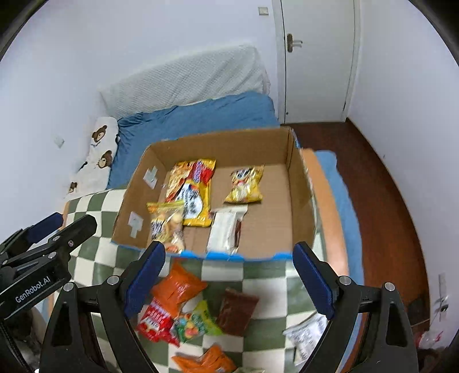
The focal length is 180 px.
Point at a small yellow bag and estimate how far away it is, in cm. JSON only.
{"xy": [245, 185], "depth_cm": 34.5}
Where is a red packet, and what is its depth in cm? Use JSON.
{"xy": [155, 321], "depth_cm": 26.4}
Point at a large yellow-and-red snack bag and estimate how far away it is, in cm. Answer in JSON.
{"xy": [192, 192], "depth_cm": 35.8}
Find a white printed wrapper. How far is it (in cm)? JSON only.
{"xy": [307, 333], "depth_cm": 21.1}
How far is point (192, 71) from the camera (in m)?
1.164
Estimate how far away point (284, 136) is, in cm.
32.8
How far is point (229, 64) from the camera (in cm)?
113.6
